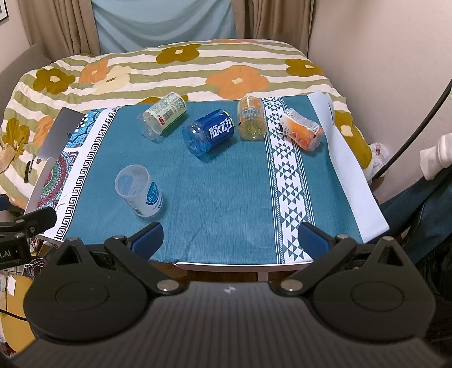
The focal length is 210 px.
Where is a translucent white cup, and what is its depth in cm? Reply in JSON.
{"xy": [134, 183], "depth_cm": 32.1}
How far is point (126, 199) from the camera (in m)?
0.286
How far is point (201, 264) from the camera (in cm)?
29.5
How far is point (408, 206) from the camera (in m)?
0.325
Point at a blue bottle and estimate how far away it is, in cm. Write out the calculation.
Pixel: (204, 133)
Opposite edges: (186, 144), (232, 120)
Apparent size = √((232 - 186)² + (144 - 120)²) = 52 px
True size ≈ 10.0 cm
Distance from the camera = focal length · true size / apparent size = 210 · 10.0 / 52 = 40.4 cm
